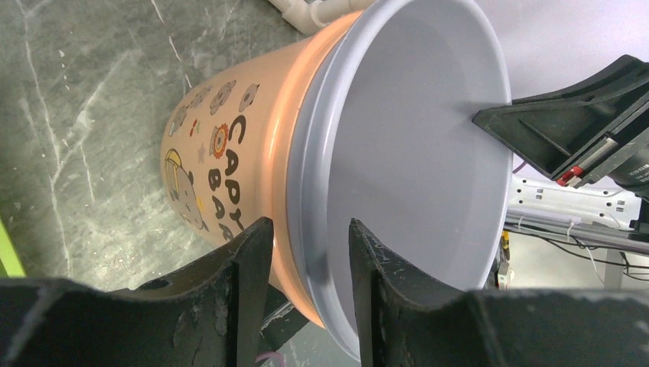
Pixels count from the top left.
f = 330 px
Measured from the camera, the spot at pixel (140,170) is 0.35 m away.
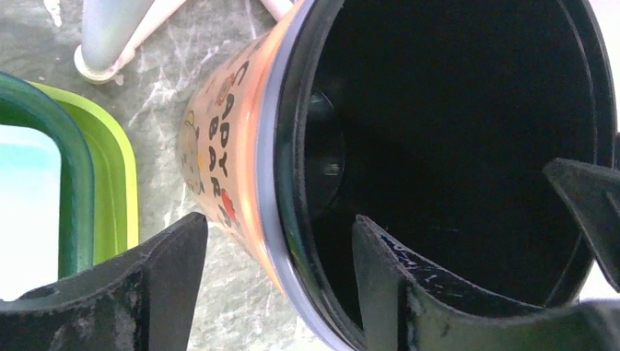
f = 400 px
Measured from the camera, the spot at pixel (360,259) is 0.13 m away.
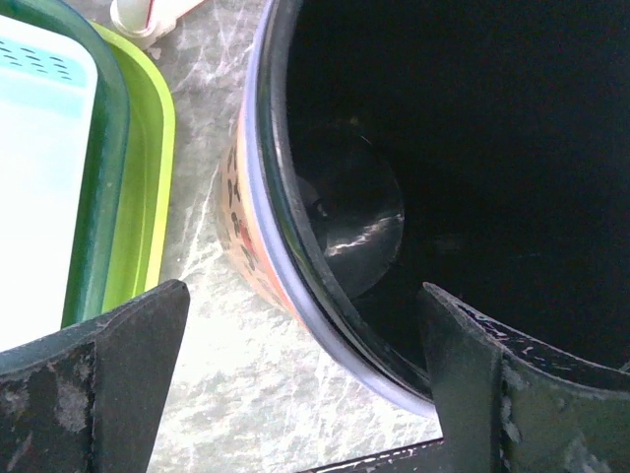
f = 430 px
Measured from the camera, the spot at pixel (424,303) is 0.14 m away.
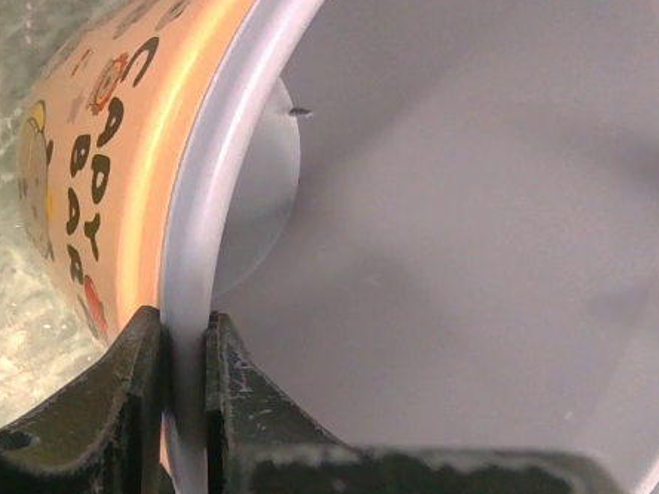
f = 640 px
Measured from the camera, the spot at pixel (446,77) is 0.28 m away.
